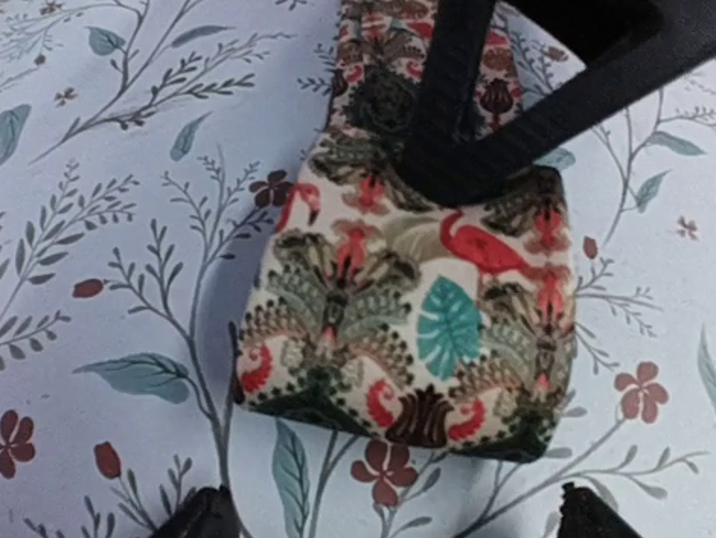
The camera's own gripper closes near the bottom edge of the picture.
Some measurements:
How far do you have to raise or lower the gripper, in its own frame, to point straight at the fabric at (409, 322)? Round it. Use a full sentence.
The gripper's vertical error to the fabric at (409, 322), expressed in its own frame, is 4 cm up.
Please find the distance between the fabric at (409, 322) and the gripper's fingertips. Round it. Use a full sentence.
Measured at the fingertips, my distance to the fabric at (409, 322) is 4 cm.
